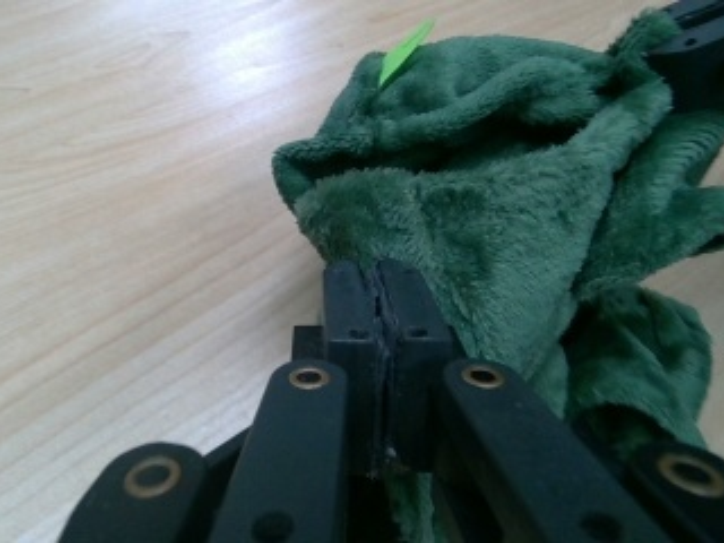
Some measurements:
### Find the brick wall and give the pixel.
I can't find the brick wall in this picture.

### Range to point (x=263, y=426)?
Roughly 6 centimetres

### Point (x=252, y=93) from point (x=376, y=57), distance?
Roughly 13 centimetres

